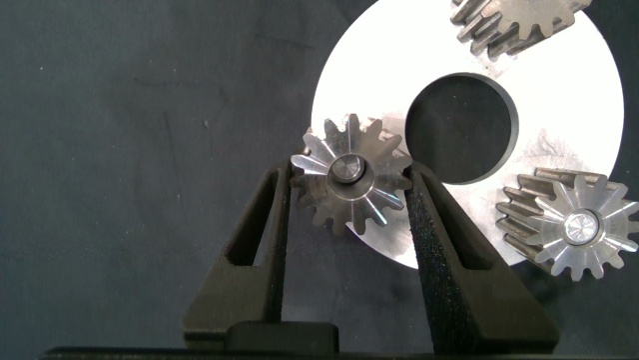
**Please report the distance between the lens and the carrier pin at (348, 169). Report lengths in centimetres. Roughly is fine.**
Around 11 cm.

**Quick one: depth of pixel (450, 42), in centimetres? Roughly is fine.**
Around 14 cm.

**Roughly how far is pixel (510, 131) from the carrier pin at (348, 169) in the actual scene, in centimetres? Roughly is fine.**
Around 9 cm.

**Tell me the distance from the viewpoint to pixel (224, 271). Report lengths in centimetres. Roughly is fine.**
Around 7 cm.

